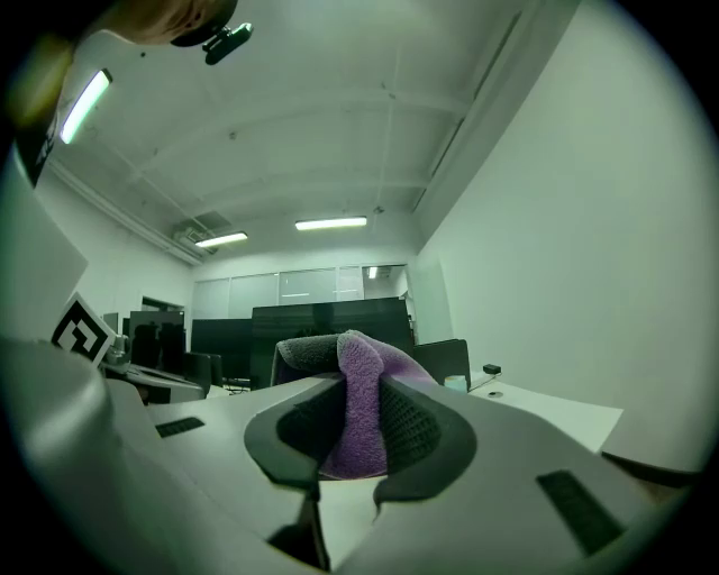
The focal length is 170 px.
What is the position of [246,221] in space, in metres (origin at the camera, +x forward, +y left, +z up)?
(3.451, 2.826, 1.658)

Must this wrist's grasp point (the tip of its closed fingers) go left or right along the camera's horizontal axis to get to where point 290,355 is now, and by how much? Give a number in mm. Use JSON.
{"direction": "left", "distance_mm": 43}

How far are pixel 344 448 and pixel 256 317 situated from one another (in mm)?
680

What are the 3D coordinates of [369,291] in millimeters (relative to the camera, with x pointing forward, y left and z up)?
(3567, -98, -15)

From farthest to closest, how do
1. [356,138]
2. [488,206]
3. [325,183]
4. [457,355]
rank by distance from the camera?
[325,183]
[356,138]
[488,206]
[457,355]

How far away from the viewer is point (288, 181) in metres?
2.65

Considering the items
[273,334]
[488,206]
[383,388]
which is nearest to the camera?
[383,388]

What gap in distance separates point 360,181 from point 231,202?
2.52m

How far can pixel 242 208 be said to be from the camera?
2.98 m

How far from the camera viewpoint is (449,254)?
2.29 meters

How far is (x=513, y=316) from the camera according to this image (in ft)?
4.01

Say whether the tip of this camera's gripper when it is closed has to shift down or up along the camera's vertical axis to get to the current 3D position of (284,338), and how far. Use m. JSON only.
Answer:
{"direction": "down", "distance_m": 0.127}

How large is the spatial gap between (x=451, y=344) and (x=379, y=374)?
74.3cm

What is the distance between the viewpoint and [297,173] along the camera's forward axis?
8.343ft

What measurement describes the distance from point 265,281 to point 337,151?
9.435 ft

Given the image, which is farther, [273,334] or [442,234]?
[442,234]

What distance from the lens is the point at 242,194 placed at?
8.441ft

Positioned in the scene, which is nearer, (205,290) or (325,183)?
(325,183)

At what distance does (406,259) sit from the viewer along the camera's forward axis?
3.53 m

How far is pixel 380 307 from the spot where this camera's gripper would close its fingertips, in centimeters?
56.1

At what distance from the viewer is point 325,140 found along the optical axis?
2.04 m

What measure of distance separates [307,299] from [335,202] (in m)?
2.09

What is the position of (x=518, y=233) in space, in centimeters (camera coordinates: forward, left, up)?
(112.0, -131.5, 49.5)

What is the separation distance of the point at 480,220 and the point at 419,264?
1.80 meters

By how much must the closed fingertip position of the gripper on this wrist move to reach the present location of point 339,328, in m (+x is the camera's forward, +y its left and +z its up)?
(0.516, 0.085, -0.088)

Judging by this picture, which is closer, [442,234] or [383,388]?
[383,388]

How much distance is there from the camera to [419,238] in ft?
11.91
